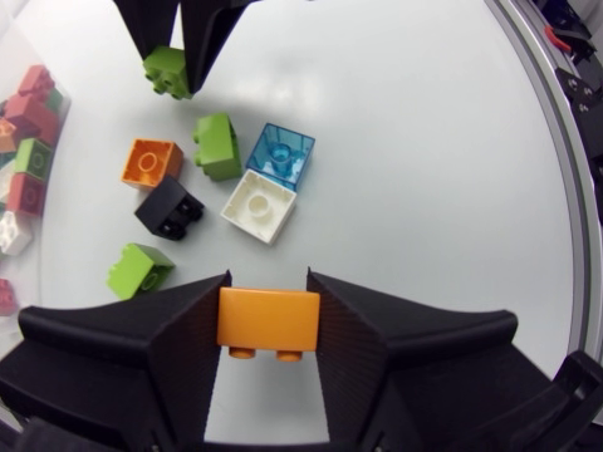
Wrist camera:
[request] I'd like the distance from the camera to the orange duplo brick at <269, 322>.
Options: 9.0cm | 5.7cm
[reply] 9.0cm
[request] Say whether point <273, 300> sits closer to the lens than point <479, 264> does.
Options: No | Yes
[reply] Yes
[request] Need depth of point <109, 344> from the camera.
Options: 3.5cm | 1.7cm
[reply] 3.5cm
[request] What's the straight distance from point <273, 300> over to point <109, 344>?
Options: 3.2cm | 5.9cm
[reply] 5.9cm
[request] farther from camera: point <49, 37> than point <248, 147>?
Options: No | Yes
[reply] Yes
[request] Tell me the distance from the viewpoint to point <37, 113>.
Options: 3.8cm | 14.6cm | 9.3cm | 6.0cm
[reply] 14.6cm
